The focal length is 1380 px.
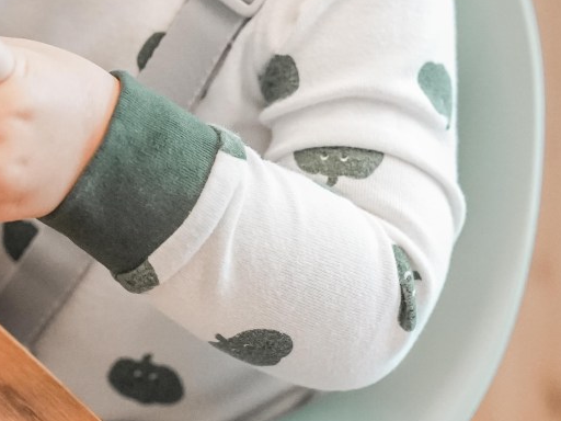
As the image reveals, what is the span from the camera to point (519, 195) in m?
0.73

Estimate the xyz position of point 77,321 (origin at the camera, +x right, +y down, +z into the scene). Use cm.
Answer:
(-12, 6, 79)

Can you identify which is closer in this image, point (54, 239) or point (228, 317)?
point (228, 317)

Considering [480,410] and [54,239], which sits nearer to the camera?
[54,239]

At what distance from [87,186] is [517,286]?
0.92 ft

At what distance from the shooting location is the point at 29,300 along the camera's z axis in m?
0.79

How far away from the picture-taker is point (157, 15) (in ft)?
2.48

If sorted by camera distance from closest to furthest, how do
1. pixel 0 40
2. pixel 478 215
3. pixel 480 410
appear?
pixel 0 40 → pixel 478 215 → pixel 480 410

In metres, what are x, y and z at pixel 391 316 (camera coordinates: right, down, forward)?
(0.05, 0.05, 0.65)

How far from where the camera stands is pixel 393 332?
2.16ft

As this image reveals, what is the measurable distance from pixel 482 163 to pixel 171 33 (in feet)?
0.59

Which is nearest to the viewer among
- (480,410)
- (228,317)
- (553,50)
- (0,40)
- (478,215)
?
(0,40)

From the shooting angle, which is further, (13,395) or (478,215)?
(478,215)

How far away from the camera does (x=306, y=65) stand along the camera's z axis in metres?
0.68

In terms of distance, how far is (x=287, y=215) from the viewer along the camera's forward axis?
0.61m

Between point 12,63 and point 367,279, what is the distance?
0.21m

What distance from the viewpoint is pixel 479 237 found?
2.42ft

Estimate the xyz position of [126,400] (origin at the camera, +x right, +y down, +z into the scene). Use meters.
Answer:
(-0.09, 0.11, 0.79)

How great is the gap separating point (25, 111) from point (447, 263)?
0.26m

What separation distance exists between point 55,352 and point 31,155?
31cm

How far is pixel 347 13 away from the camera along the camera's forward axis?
678 millimetres

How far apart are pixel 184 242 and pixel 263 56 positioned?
0.16 metres

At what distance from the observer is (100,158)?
0.54 meters
